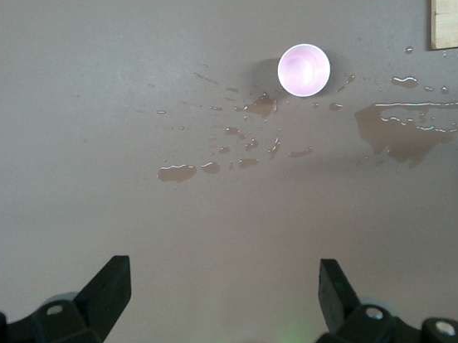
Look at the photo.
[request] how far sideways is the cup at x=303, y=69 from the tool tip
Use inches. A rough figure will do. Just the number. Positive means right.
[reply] 4
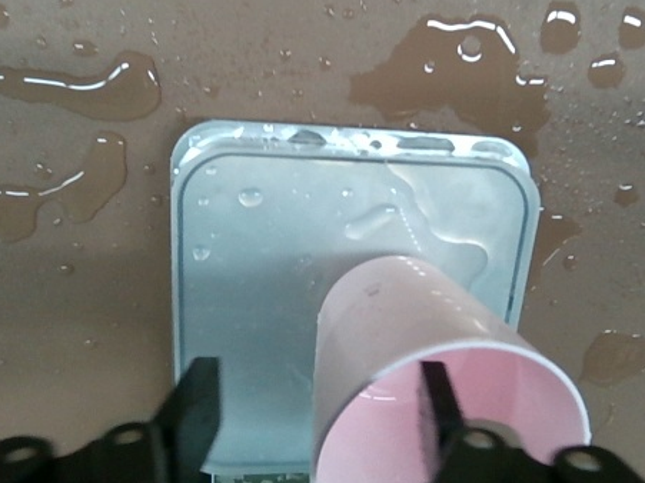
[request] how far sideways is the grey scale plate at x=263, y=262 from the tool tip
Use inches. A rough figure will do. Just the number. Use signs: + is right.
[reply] -1
